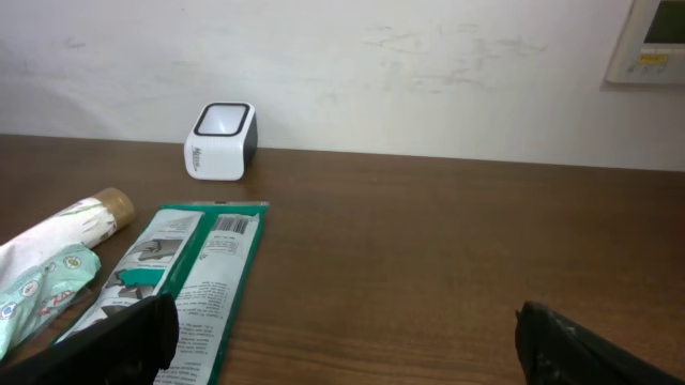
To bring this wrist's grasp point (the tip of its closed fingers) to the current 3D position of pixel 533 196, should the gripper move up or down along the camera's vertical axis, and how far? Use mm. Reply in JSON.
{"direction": "up", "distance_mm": 28}

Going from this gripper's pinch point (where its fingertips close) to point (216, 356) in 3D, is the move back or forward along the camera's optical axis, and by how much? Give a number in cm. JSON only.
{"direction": "forward", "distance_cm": 16.7}

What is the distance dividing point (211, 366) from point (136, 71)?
1.842 ft

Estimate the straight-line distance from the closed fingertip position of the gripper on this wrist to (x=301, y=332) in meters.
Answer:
0.218

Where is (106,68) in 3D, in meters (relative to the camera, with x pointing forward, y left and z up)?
(0.617, 0.418, 0.219)

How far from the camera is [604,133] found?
0.553 m

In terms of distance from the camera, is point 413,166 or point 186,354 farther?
point 413,166

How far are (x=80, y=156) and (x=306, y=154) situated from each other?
1.313ft

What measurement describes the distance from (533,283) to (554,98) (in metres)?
0.337

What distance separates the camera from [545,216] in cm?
45.2

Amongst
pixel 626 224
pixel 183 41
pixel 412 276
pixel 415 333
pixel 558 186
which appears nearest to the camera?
pixel 415 333

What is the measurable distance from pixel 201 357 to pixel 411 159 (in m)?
0.452

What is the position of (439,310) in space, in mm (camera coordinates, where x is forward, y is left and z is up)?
(314, -91, -108)

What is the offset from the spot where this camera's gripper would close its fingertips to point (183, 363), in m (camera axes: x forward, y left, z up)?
(0.159, 0.115, -0.092)

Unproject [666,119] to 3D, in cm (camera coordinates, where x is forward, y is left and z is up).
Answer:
(53.0, -50.4, 11.1)

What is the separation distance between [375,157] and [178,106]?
37.1 centimetres

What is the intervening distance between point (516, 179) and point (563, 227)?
12.8cm

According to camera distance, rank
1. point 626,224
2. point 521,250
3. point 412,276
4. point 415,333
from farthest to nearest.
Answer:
point 626,224 > point 521,250 > point 412,276 > point 415,333

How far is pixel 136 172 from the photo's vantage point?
55.1cm

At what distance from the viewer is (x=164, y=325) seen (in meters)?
0.093

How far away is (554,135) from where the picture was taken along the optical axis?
1.854 feet

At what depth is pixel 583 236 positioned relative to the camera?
414 millimetres

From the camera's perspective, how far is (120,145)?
0.651 meters

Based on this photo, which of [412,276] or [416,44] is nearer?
[412,276]

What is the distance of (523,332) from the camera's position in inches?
3.62

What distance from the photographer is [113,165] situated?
579 millimetres

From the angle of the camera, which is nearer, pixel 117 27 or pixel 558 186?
pixel 558 186
